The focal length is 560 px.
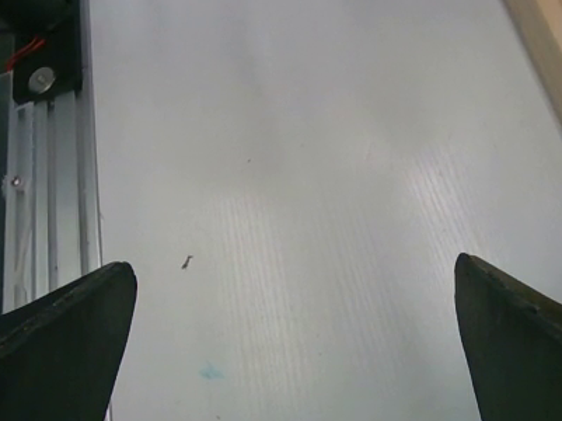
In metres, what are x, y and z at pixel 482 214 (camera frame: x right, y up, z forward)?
(0.137, -0.002, 0.369)

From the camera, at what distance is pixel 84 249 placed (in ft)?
1.494

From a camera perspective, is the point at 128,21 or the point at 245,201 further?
the point at 128,21

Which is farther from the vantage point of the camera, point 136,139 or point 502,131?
point 136,139

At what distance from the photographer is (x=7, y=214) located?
0.493 metres

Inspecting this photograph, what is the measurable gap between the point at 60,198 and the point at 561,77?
40.4 cm

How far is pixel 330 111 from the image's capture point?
17.19 inches

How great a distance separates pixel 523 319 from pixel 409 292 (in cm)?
27.2

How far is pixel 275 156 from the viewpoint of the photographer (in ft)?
1.428

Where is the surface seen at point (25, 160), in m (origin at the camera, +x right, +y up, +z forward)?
(-0.231, 0.045, 0.512)

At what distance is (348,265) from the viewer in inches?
15.11

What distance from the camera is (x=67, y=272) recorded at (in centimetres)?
45.2

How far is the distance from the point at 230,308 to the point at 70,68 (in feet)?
0.956

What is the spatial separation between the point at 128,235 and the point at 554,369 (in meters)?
0.398

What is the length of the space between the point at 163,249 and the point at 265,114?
135mm

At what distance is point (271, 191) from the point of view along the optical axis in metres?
0.425

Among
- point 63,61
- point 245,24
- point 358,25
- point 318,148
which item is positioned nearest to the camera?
point 318,148

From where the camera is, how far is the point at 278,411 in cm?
36.1

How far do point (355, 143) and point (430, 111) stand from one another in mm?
62

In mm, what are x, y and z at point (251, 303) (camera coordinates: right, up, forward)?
(-20, -66, 395)

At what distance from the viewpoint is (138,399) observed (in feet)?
1.292

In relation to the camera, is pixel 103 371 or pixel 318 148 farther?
pixel 318 148

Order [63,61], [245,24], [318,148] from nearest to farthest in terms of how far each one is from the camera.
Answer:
[318,148]
[245,24]
[63,61]
